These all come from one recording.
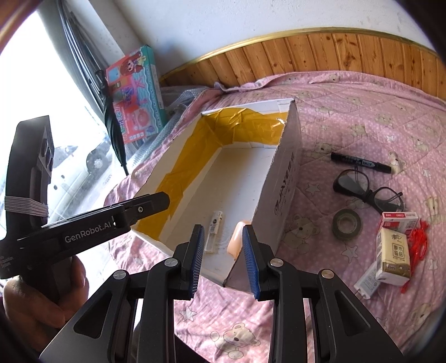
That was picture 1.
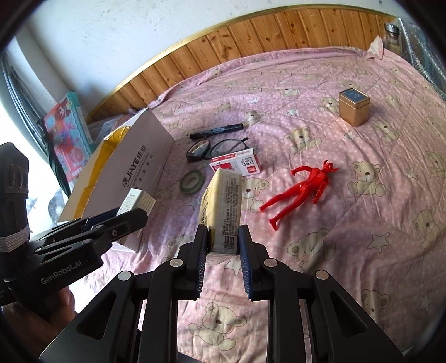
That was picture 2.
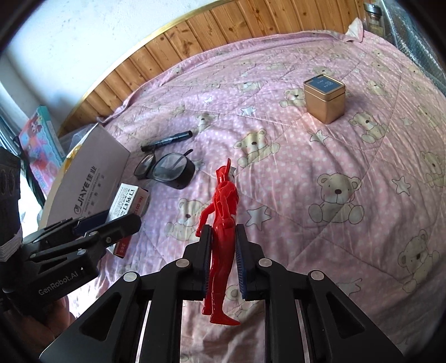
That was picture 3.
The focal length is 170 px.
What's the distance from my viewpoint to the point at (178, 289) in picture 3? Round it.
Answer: 6 centimetres.
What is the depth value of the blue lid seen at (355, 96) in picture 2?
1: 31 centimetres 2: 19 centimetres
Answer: 2: 19 centimetres
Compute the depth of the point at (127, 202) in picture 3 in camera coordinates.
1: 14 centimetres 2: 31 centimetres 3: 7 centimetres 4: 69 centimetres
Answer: 1: 14 centimetres
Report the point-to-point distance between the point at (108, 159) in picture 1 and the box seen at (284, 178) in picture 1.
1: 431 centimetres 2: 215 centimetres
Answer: 1: 431 centimetres
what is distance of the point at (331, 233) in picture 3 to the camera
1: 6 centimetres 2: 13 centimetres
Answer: 2: 13 centimetres
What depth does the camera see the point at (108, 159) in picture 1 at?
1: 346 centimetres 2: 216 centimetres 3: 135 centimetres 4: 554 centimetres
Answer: 1: 346 centimetres
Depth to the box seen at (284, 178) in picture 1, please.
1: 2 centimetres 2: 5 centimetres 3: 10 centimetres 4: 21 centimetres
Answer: 4: 21 centimetres
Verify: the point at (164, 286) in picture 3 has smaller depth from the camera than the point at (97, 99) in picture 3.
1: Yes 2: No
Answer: 1: Yes
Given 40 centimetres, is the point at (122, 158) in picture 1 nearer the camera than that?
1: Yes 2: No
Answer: 2: No
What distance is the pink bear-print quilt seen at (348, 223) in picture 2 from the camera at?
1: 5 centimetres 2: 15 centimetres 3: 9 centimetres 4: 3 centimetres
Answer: 2: 15 centimetres
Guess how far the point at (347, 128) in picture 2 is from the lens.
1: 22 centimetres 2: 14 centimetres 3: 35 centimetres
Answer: 1: 22 centimetres
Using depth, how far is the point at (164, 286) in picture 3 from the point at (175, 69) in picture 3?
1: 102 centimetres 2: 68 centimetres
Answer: 2: 68 centimetres
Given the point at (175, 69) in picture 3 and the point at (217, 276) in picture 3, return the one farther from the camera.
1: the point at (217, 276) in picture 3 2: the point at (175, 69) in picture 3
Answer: 2: the point at (175, 69) in picture 3
